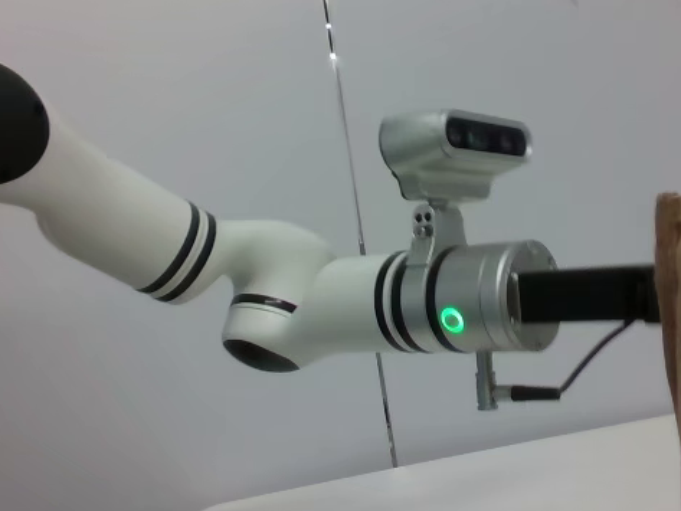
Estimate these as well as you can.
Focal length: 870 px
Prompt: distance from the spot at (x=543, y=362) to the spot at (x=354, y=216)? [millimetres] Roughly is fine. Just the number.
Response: 249

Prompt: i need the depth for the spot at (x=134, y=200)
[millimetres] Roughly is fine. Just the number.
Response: 524

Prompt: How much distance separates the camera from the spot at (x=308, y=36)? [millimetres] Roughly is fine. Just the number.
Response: 850

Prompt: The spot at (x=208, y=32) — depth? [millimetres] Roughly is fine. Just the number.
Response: 838

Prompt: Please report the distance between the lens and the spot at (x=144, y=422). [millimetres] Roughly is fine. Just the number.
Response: 847

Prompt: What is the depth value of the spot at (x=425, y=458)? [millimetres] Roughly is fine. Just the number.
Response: 888

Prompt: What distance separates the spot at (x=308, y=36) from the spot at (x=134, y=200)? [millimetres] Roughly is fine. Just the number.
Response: 384

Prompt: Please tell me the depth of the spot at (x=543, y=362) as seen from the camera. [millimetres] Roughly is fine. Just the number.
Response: 898

